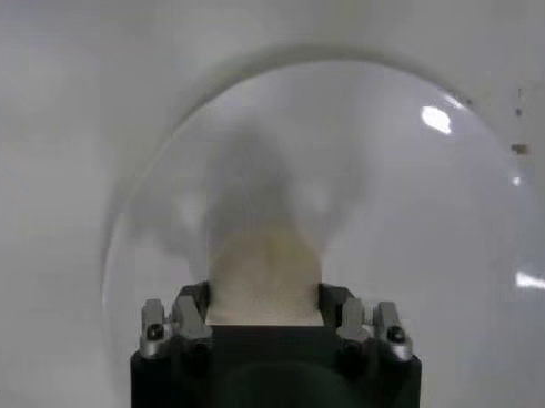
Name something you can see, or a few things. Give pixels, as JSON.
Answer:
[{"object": "bun", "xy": [262, 274]}]

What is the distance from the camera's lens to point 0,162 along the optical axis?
22.7 cm

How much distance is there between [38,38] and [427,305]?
0.333m

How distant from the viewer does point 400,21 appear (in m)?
0.283

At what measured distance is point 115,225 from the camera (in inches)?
9.52

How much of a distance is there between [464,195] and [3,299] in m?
0.332

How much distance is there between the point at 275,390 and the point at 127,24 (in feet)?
0.790

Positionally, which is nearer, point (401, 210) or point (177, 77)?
point (177, 77)

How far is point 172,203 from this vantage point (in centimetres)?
23.5

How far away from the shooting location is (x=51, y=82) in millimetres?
233

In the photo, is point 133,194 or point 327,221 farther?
point 327,221

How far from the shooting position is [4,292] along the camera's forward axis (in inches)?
8.96

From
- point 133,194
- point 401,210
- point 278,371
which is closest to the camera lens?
point 278,371

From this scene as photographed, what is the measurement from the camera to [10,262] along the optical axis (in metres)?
0.228

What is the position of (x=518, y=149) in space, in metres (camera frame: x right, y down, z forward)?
(0.195, -0.043, 0.305)

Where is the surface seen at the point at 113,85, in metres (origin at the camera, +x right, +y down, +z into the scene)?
(-0.107, -0.080, 0.241)

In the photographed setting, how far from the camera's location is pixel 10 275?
0.228 m

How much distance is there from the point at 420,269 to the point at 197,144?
7.41 inches
